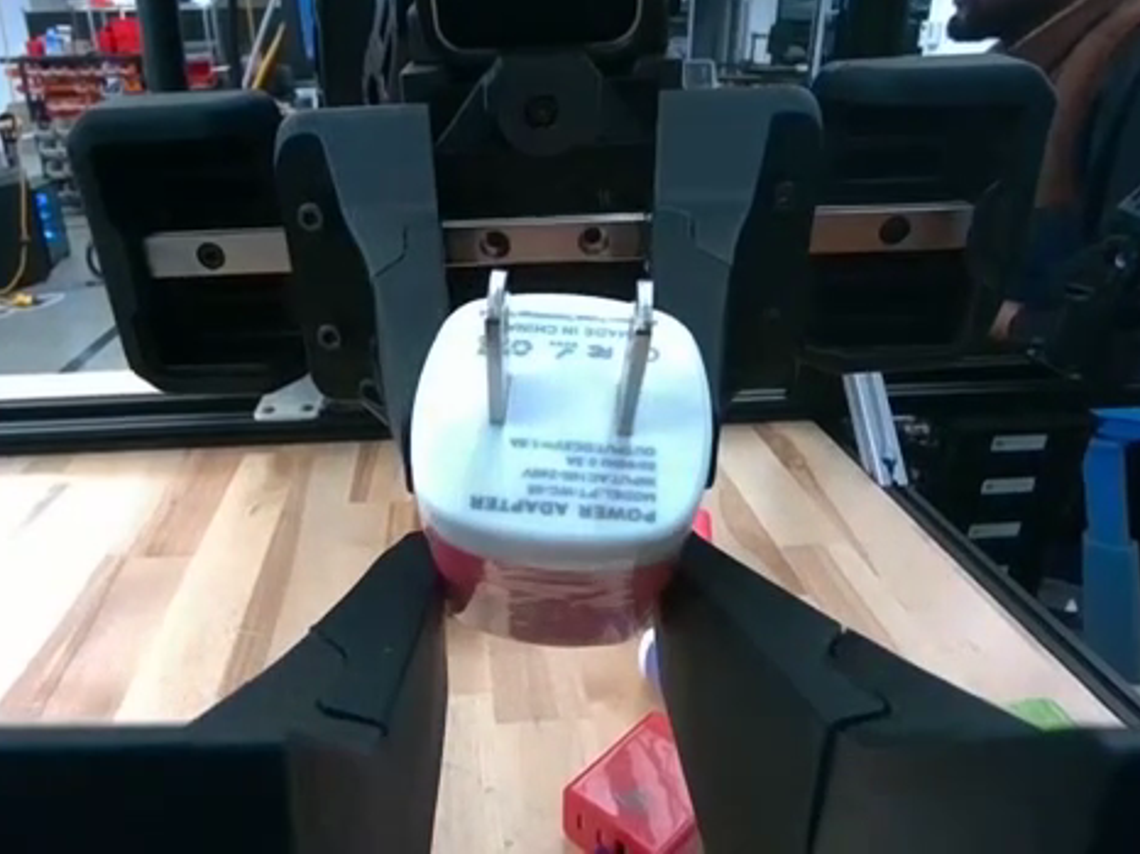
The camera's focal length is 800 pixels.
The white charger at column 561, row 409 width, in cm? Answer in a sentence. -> The breadth of the white charger at column 561, row 409 is about 3.0 centimeters.
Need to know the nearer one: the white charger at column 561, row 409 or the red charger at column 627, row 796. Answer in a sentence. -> Between the white charger at column 561, row 409 and the red charger at column 627, row 796, the one that comes first in depth is the white charger.
